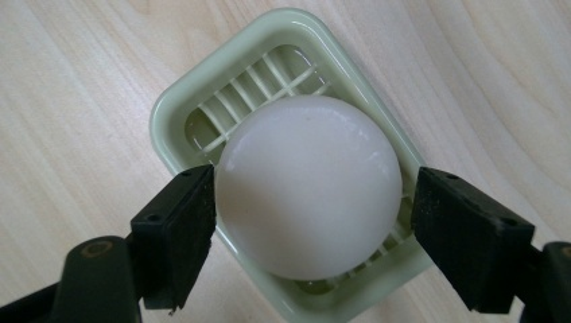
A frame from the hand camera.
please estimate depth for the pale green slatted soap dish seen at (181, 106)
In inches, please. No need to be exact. About 5 in.
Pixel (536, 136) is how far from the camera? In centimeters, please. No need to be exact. About 14 cm.
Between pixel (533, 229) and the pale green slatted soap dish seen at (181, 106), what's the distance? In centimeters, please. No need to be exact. About 12 cm.
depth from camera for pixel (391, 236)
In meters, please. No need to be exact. About 0.14 m.
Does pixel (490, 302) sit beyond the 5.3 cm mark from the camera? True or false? True.
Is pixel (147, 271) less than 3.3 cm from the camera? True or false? False.
